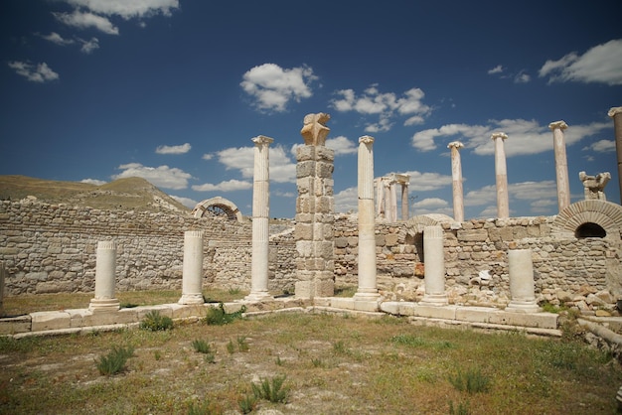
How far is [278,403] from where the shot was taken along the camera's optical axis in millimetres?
5105

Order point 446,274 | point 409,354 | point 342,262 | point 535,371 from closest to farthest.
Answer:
1. point 535,371
2. point 409,354
3. point 446,274
4. point 342,262

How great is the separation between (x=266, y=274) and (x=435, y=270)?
488cm

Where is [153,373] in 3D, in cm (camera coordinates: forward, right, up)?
(632, -240, -254)

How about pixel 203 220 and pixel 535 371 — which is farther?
pixel 203 220

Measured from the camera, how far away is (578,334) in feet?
27.0

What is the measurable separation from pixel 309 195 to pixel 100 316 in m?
6.70

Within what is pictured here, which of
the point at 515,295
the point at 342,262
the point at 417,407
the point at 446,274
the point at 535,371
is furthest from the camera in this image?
the point at 342,262

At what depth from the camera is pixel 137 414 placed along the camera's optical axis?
15.4 ft

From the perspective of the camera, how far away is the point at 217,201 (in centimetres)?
2753

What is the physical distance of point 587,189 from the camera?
67.9 feet

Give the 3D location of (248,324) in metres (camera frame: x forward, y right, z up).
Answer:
(10.47, -1.57, -2.95)

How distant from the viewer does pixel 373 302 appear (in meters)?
11.6

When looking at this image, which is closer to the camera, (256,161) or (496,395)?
(496,395)

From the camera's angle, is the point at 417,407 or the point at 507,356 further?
the point at 507,356

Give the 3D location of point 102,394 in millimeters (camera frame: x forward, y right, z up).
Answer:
(5297, -2660, -2393)

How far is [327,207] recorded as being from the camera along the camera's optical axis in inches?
523

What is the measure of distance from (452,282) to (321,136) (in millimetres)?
7365

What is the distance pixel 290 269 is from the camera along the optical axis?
19.5m

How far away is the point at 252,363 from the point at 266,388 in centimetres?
188

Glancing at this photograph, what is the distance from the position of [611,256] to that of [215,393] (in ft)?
41.2

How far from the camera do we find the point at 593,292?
481 inches

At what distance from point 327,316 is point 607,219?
31.7ft
